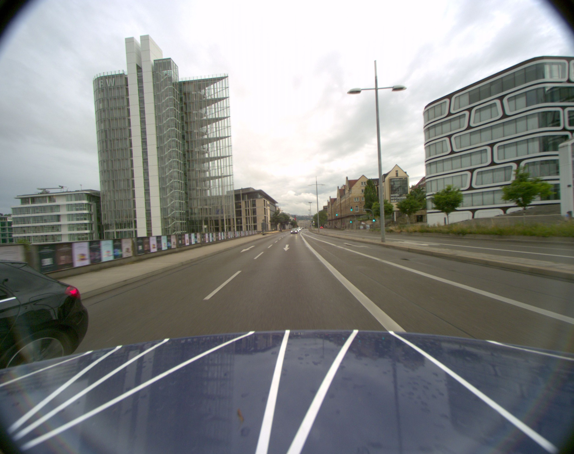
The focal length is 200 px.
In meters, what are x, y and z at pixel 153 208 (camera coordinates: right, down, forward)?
(-47.95, -7.21, 71.82)

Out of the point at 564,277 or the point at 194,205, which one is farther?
the point at 194,205

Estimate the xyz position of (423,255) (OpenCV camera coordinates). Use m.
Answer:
(7.05, 1.37, 10.49)

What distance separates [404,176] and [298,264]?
72251mm

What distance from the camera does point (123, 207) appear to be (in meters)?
73.8

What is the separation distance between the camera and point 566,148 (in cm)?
2163

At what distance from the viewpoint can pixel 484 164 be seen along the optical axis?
3402 centimetres

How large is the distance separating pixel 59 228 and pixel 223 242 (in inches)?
3748

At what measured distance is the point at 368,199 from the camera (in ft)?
225

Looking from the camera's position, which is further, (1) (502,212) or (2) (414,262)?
(1) (502,212)

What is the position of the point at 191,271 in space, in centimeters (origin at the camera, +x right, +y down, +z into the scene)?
(-399, 174, 830)

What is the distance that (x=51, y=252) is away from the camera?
6265 mm

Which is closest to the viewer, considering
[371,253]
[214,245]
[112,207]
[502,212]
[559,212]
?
[371,253]

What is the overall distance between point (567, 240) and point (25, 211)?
135507mm

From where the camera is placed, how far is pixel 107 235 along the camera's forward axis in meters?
77.2

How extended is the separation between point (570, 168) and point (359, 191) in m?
55.8

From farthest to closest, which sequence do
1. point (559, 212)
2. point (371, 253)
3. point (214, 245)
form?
point (559, 212) → point (214, 245) → point (371, 253)

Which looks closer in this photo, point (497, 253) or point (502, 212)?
point (497, 253)

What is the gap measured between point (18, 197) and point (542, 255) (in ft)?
446

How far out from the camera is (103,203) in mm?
75607

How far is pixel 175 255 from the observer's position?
12883mm

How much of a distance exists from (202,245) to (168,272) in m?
9.98

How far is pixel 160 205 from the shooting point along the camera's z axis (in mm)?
71687
